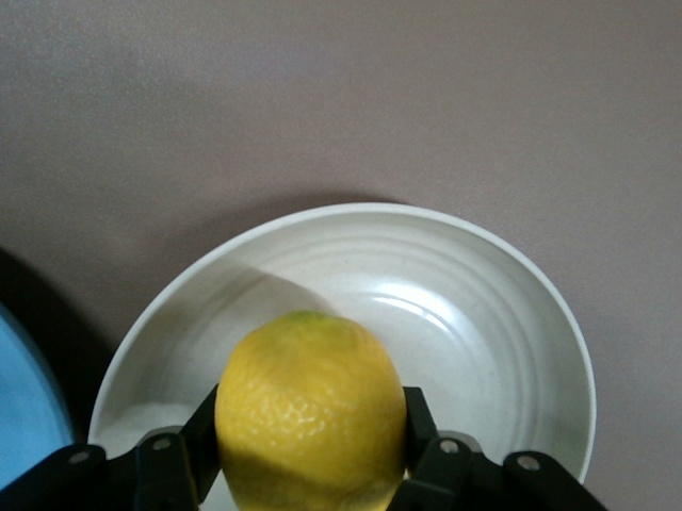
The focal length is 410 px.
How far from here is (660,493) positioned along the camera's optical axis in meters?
0.203

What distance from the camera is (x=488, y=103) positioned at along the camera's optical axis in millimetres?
160

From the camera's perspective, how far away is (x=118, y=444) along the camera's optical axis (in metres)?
0.140

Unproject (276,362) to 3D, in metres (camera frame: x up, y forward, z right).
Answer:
(-0.029, 0.117, -0.019)

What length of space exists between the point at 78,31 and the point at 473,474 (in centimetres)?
18.0

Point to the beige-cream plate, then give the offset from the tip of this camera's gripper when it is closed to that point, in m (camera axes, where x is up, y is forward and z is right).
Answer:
(500, 319), offset (0.039, -0.004, 0.071)

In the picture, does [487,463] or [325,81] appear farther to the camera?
[325,81]

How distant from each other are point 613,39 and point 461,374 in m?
0.147

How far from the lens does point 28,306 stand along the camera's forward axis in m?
0.147

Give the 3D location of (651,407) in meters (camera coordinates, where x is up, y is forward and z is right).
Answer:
(-0.070, 0.194, 0.146)

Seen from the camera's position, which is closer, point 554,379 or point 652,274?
point 554,379

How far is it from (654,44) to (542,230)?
0.086 metres

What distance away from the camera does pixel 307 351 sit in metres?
0.118

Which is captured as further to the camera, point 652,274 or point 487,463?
point 652,274

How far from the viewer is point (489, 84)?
159mm

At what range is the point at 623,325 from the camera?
0.185 meters

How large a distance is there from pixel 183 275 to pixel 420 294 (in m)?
0.085

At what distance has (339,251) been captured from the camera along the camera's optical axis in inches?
5.81
